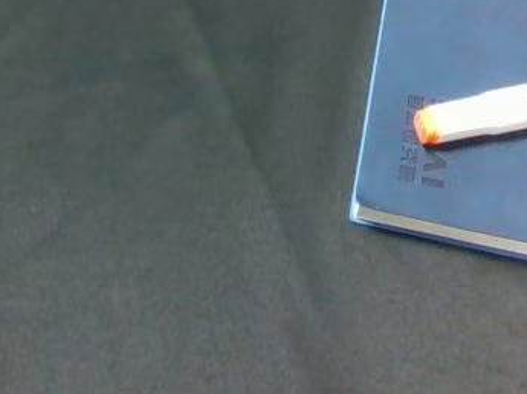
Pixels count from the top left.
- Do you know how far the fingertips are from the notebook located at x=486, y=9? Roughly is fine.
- approx. 313 mm
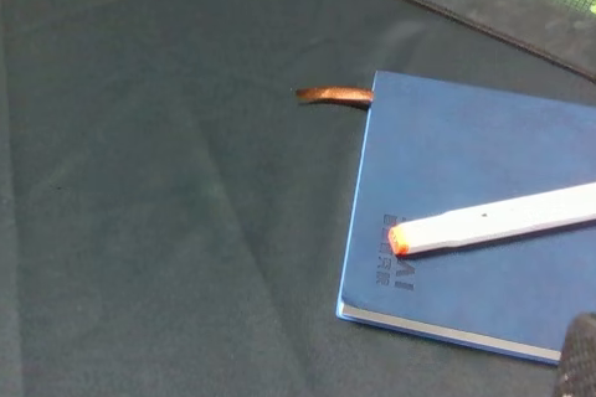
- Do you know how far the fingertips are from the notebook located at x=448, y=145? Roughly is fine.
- approx. 313 mm
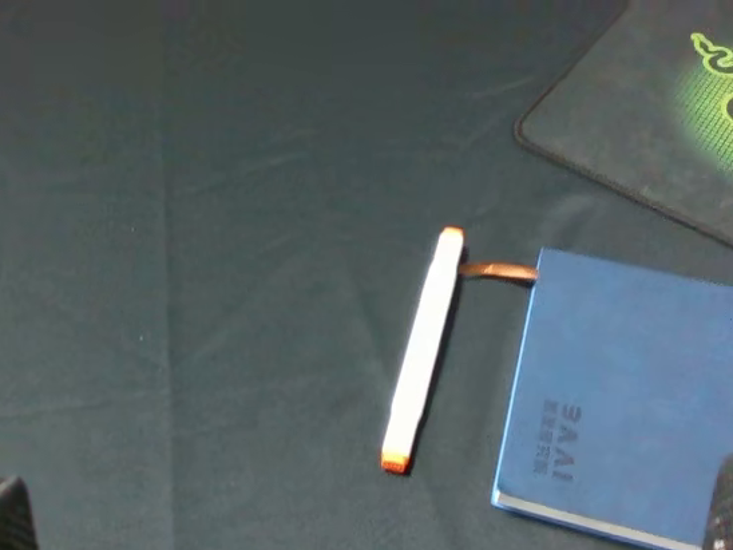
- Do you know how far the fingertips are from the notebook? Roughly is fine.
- approx. 317 mm
